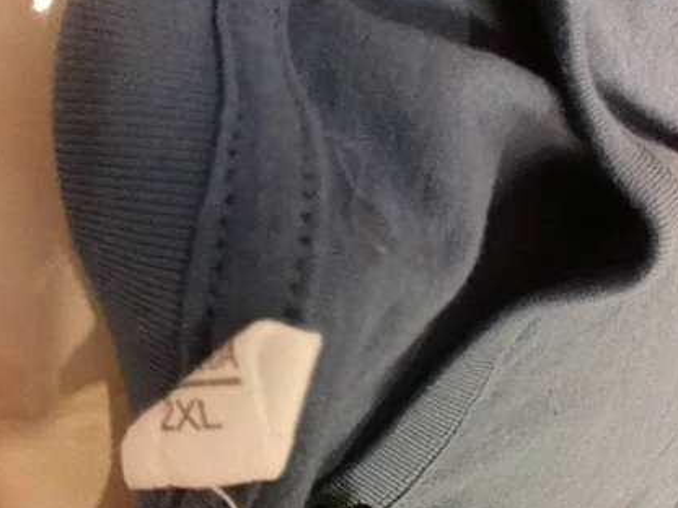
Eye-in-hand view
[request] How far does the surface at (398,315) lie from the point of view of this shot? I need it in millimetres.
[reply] Roughly 80 mm.
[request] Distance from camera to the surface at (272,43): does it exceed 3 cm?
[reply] yes
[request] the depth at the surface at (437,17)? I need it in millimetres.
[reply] The camera is 81 mm from the surface at (437,17).
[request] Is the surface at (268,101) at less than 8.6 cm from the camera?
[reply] yes
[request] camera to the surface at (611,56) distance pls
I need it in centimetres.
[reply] It's 10.2 cm away.
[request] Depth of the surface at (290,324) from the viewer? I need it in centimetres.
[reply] Roughly 6.5 cm from the viewpoint.
